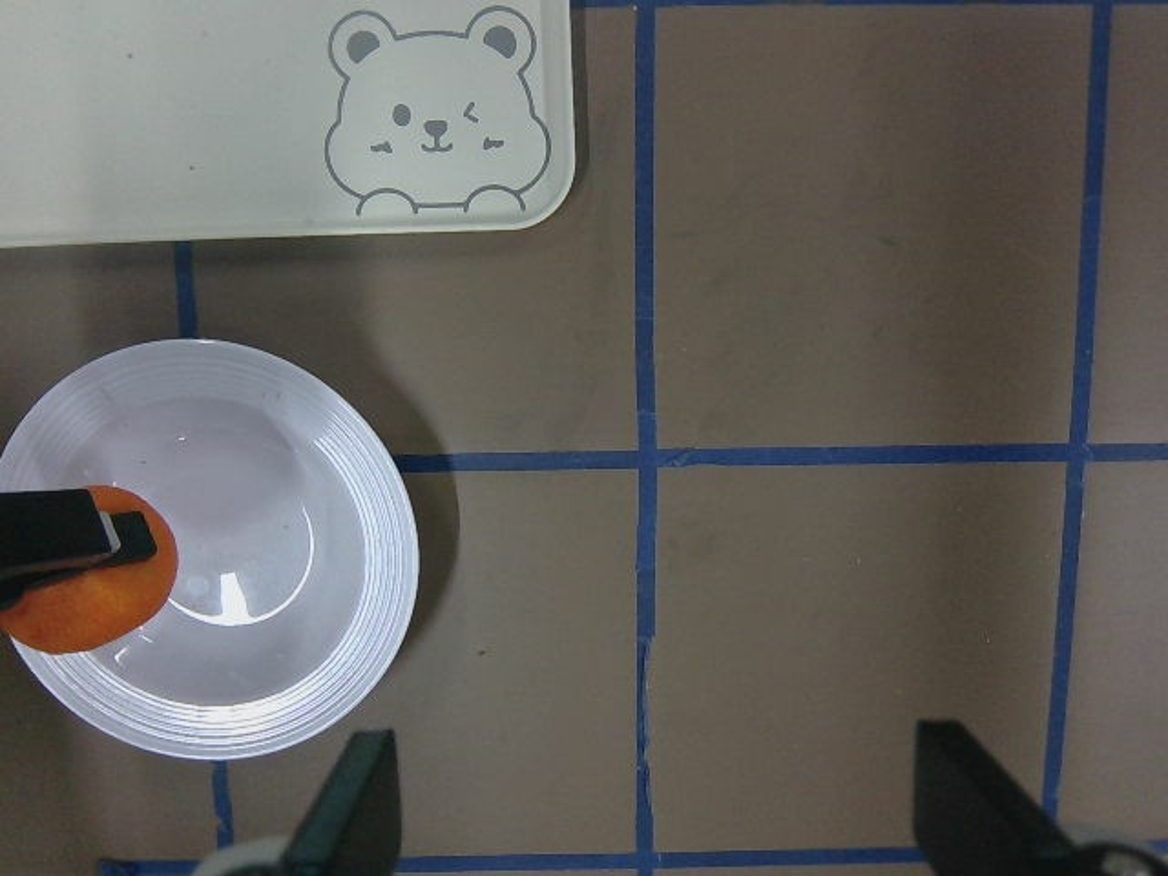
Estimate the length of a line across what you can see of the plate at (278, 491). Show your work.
True size ≈ 22.3 cm
Opposite edges: (191, 342), (233, 756)
Size in pixels = √((233 − 191)² + (756 − 342)²) = 416 px
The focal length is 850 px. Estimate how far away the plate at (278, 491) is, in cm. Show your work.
Distance = focal length × true size / size in pixels = 850 × 22.3 / 416 = 45.6 cm
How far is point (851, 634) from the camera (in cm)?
48.1
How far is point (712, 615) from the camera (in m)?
0.479
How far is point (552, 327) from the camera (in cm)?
45.3
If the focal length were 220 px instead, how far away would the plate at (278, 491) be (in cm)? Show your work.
Distance = focal length × true size / size in pixels = 220 × 22.3 / 416 = 11.8 cm
